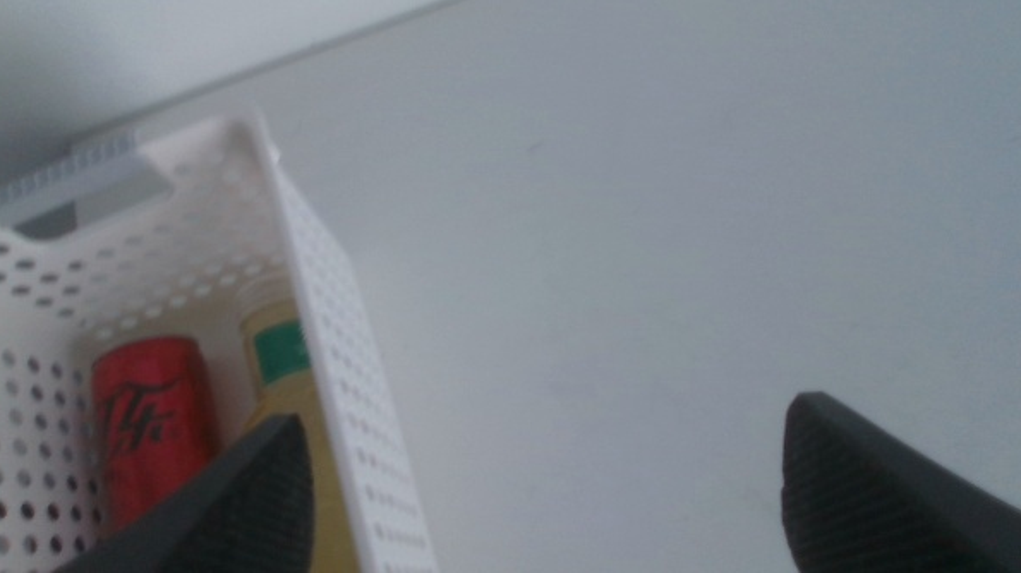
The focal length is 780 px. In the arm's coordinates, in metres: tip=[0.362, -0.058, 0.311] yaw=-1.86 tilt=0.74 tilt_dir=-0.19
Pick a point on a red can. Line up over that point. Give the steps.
Red can: at (150, 392)
Going straight down, the gripper lands at: (601, 535)
Gap right in the picture ≈ -0.204 m
Gap up in the picture ≈ 0.066 m
Picture right, in the arm's axes = (cos(yaw), sin(yaw)) = (cos(-1.86), sin(-1.86)) = (-0.285, -0.958)
Picture up, in the arm's axes = (-sin(yaw), cos(yaw)) = (0.958, -0.285)
Move = gap right × picture right + gap up × picture up = -0.204 × (-0.285, -0.958) + 0.066 × (0.958, -0.285) = (0.121, 0.177) m
Target = tip + move = (0.362, -0.058) + (0.121, 0.177) = (0.483, 0.119) m
Distance to move = √(0.121² + 0.177²) = 0.214 m
Lined up to begin with (within 0.02 m)? 0.214 ≥ 0.02, so no
